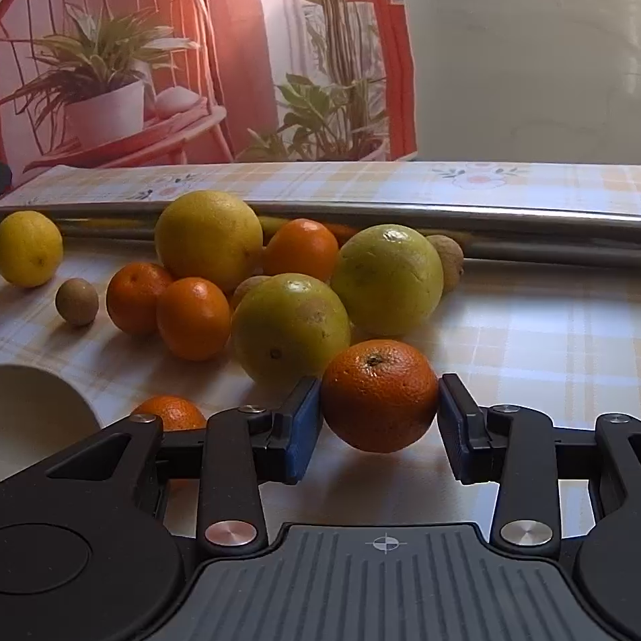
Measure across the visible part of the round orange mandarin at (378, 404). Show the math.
Real size ≈ 3.1 cm
Endpoints: (376, 452), (381, 340)
Apparent size = sqrt((381 - 376)^2 + (452 - 340)^2) = 112 px
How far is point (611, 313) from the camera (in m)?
0.210
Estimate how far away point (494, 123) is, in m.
1.272
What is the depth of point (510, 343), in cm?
20.5
